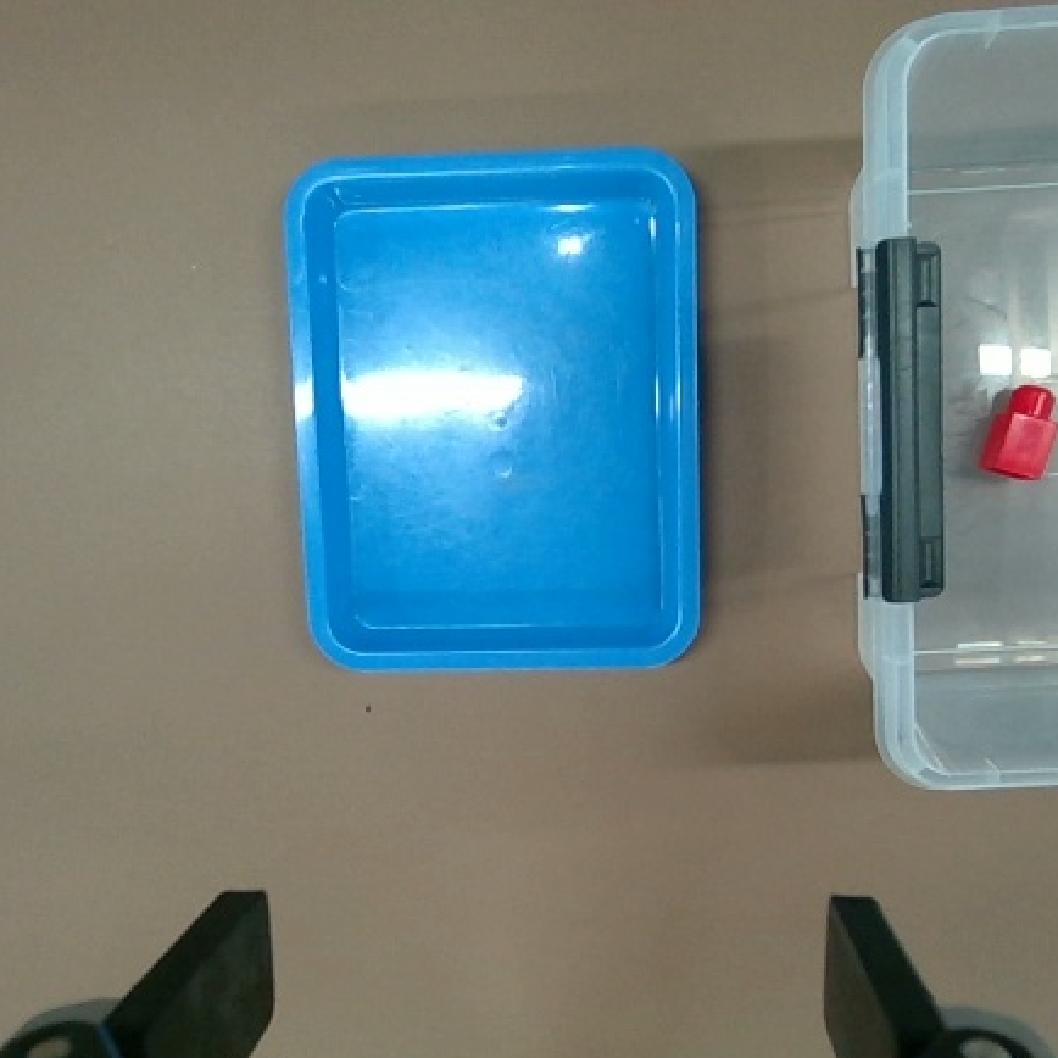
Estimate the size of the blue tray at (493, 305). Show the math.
Actual span ~ 33.2 cm
Edges: (487, 156), (507, 665)
Span in pixels = sqrt((507 - 487)**2 + (665 - 156)**2) = 509 px
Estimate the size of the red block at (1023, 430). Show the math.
Actual span ~ 5.8 cm
Edges: (1008, 477), (1038, 389)
Span in pixels = sqrt((1038 - 1008)**2 + (477 - 389)**2) = 93 px
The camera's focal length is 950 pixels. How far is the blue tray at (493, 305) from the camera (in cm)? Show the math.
Distance from the camera = focal length * actual span / span in pixels = 950 * 33.2 / 509 = 62.0 cm
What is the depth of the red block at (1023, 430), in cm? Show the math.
Distance from the camera = focal length * actual span / span in pixels = 950 * 5.8 / 93 = 59.2 cm
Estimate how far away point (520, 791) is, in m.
0.69
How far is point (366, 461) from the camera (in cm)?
65.2
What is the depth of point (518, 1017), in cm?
71.3
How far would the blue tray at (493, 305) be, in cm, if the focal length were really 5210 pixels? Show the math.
Distance from the camera = focal length * actual span / span in pixels = 5210 * 33.2 / 509 = 339.8 cm
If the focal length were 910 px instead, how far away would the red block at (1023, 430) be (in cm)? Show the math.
Distance from the camera = focal length * actual span / span in pixels = 910 * 5.8 / 93 = 56.8 cm
